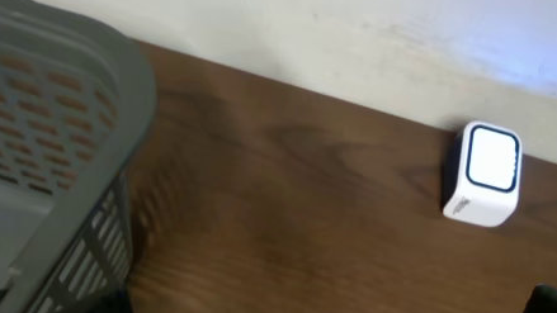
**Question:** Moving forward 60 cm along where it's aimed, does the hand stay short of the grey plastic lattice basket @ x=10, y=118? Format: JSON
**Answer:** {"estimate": false}

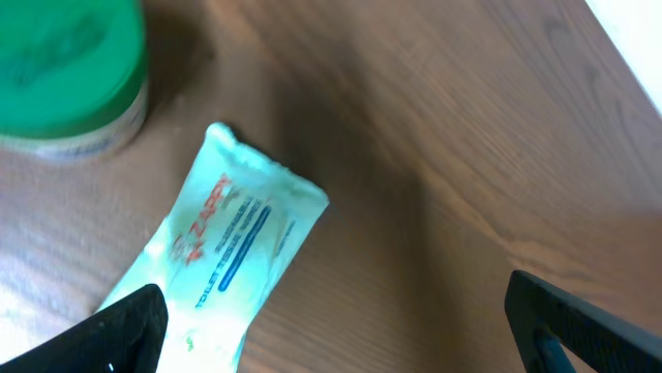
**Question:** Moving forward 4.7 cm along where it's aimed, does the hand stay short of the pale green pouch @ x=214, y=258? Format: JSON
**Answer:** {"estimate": true}

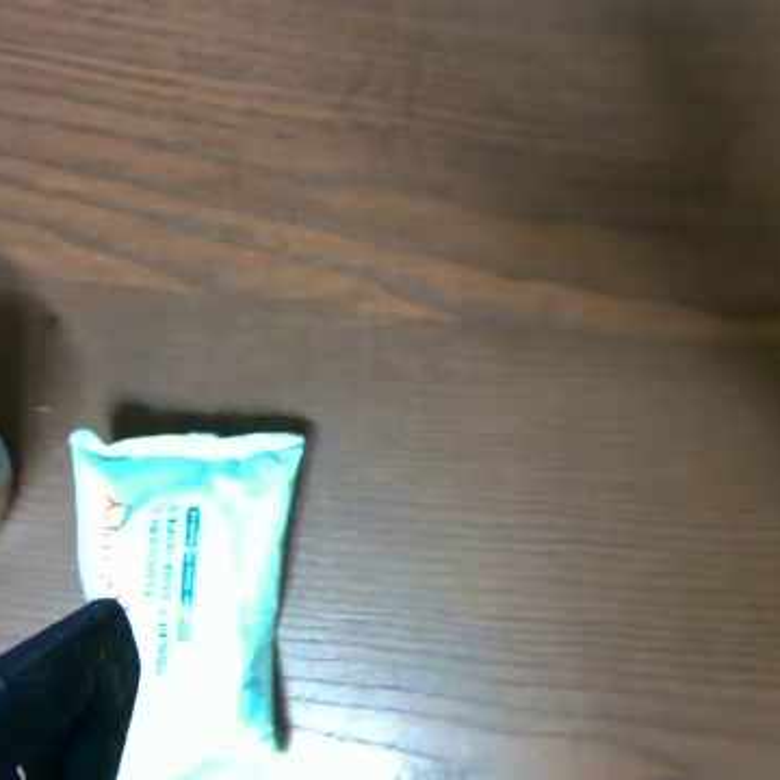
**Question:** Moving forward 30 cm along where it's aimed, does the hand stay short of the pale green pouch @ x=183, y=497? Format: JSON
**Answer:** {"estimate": false}

